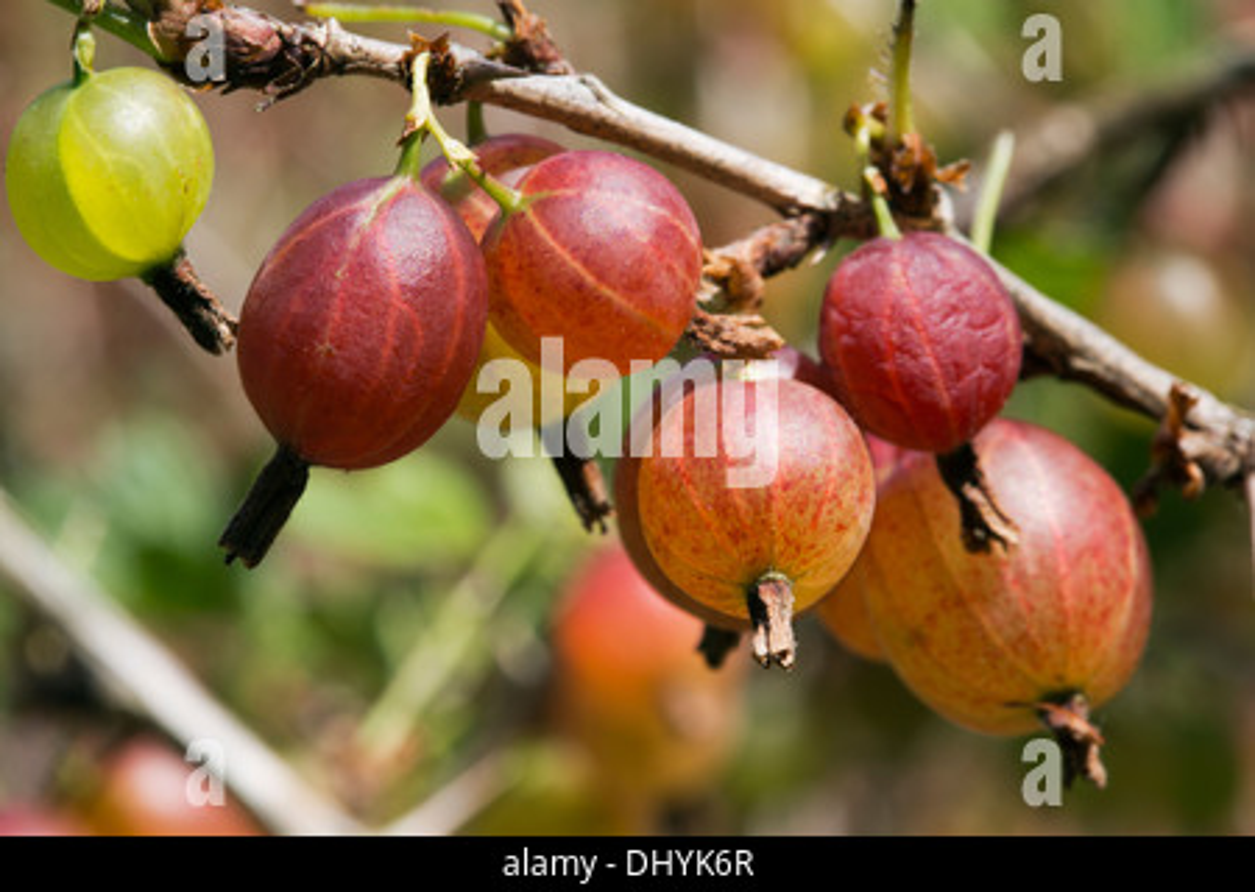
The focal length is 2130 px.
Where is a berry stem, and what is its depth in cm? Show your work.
Pixel: (447, 143)
Edge pixels: (411, 82), (506, 213)
Apparent size = √((506 − 411)² + (213 − 82)²) = 162 px
True size ≈ 1.0 cm
Distance = focal length × true size ÷ apparent size = 2130 × 1.0 ÷ 162 = 13.1 cm
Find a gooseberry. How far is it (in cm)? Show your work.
Pixel: (355, 341)
Edge pixels: (246, 564), (428, 190)
Apparent size = √((428 − 246)² + (564 − 190)²) = 416 px
True size ≈ 2.5 cm
Distance = focal length × true size ÷ apparent size = 2130 × 2.5 ÷ 416 = 12.8 cm
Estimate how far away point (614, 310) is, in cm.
13.3
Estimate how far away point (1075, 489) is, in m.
0.153
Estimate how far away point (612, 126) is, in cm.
14.5
